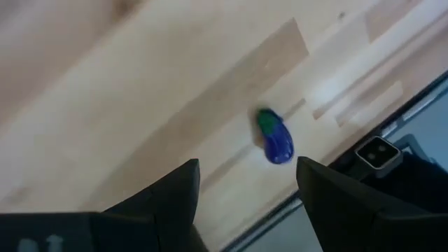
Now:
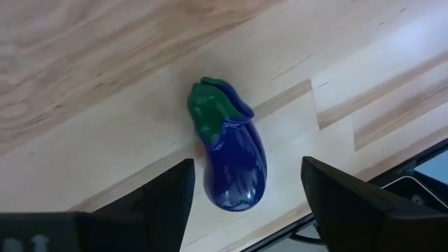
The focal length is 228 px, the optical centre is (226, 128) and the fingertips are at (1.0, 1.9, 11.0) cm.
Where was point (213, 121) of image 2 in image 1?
[269, 128]
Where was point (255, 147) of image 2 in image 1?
[287, 134]
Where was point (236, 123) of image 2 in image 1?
[278, 126]
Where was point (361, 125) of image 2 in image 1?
[338, 113]
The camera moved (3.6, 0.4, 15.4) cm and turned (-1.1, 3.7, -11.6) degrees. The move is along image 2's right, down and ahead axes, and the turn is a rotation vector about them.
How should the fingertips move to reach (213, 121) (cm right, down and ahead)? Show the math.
Match in image 1: (269, 128)
Lens distortion: small
With the camera's turn undone = (269, 128) rotated by (1.1, -3.7, 11.6) degrees = (254, 131)
Shift in x = 254 - 213 = 41 px
Pixels from centre = 254 - 226 = 28 px
Depth = (focal length * move right - pixels from centre * move ahead) / shift = (228 * 3.6 - 28 * 15.4) / 41 = (820.8 - 431.2) / 41 = 389.6 / 41 = 9.5 cm
Right of the camera = (x - centre x) * depth / focal length = (213 - 226) * 9.5 / 228 = -0.5 cm
Down from the camera = (y - centre y) * depth / focal length = (121 - 128) * 9.5 / 228 = -0.3 cm
From the fingertips = (right, down, depth) - fingertips = (-0.5, -0.3, 9.5) - (1.0, 1.9, 11.0) = (-1.5, -2.2, -1.5) cm
Is that point where the fingertips would close? no
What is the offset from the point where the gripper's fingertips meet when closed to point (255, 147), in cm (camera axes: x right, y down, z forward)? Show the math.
Match in image 1: (287, 134)
Lens distortion: small, but the shift is too small to rely on once the turn is undone
Estimated depth ~ 11.2 cm
Right of the camera = (x - centre x) * depth / focal length = (255 - 226) * 11.2 / 228 = 1.4 cm
Down from the camera = (y - centre y) * depth / focal length = (147 - 128) * 11.2 / 228 = 0.9 cm
From the fingertips = (right, down, depth) - fingertips = (1.4, 0.9, 11.2) - (1.0, 1.9, 11.0) = (0.4, -1.0, 0.2) cm
Is that point where the fingertips would close? maybe
